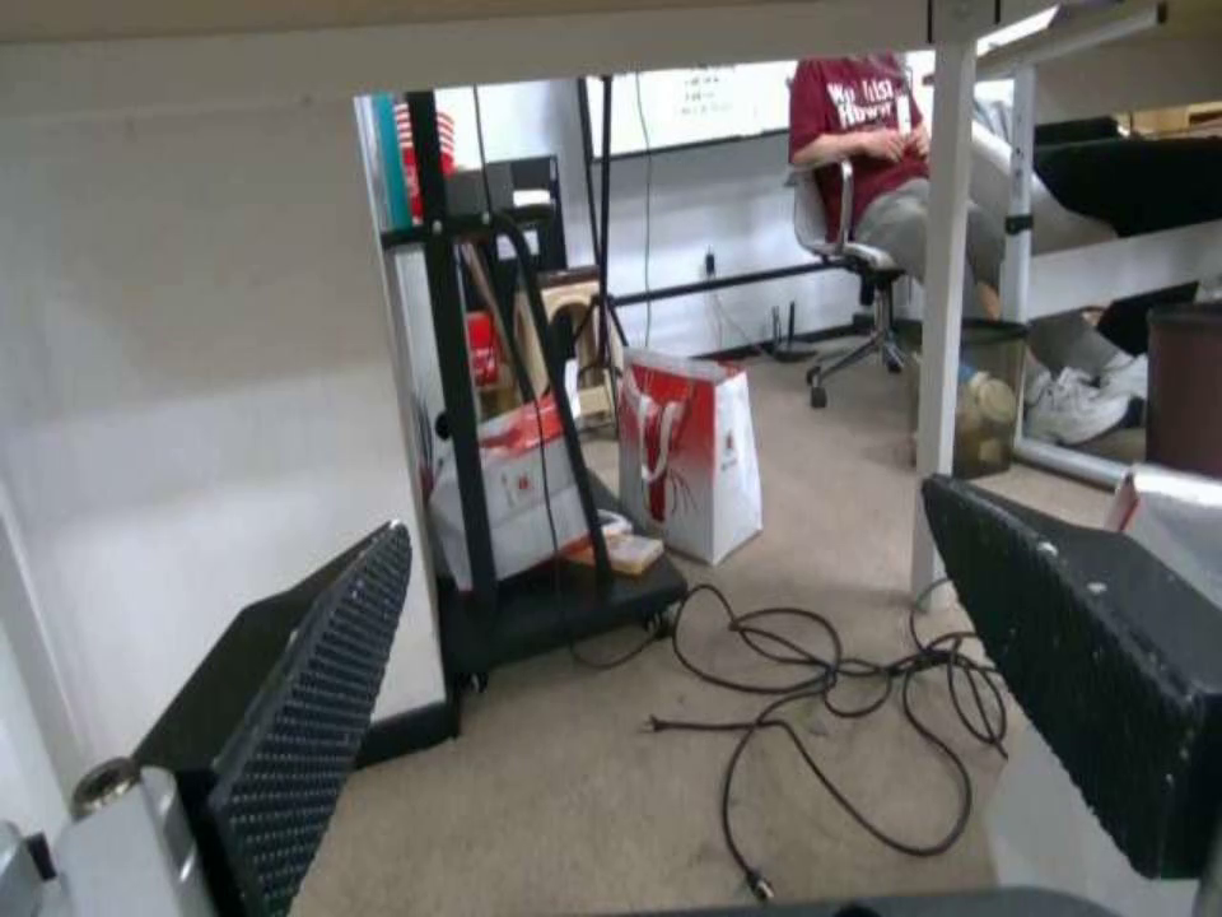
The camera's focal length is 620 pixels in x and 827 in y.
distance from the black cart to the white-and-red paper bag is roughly 473 millimeters
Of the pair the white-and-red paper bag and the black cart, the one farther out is the white-and-red paper bag.
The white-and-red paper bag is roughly 313 millimeters across.
